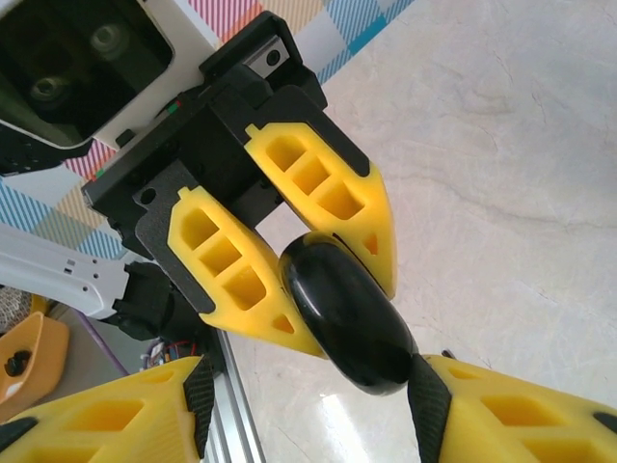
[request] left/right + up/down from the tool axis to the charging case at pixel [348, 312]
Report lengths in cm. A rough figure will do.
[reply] right 1 centimetre, then up 2 centimetres
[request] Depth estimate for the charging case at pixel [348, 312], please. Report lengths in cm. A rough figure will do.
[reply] 9 centimetres
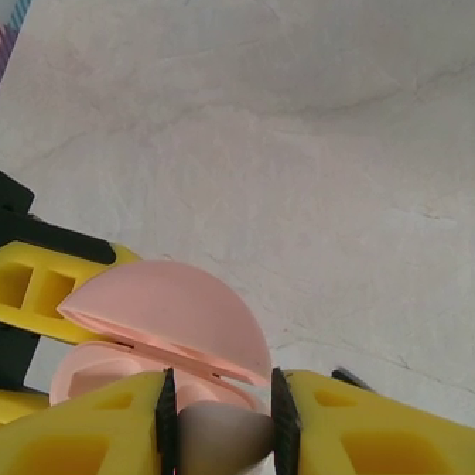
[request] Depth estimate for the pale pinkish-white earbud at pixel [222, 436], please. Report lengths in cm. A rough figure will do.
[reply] 9 centimetres
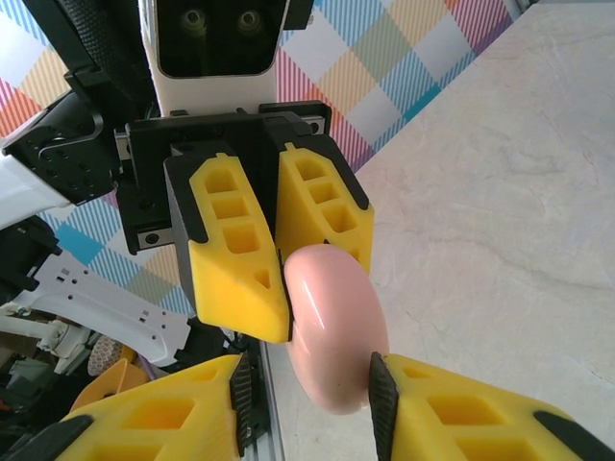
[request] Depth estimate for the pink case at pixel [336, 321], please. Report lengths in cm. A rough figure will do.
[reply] 9 centimetres
